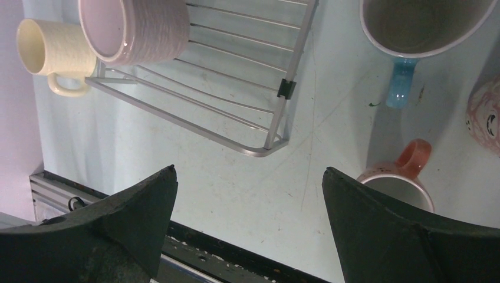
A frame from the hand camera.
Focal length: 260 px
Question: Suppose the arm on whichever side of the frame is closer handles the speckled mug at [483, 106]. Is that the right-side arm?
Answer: Yes.

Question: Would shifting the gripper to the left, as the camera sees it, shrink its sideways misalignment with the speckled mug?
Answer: No.

